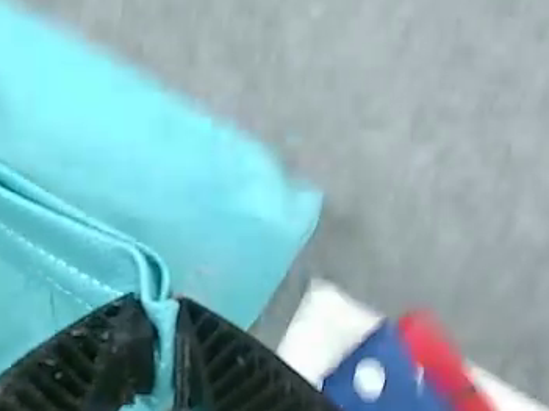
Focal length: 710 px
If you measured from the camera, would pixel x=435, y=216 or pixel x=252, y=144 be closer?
Pixel x=252, y=144.
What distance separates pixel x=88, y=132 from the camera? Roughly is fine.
~24 cm.
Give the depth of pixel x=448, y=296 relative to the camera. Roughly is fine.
~31 cm.
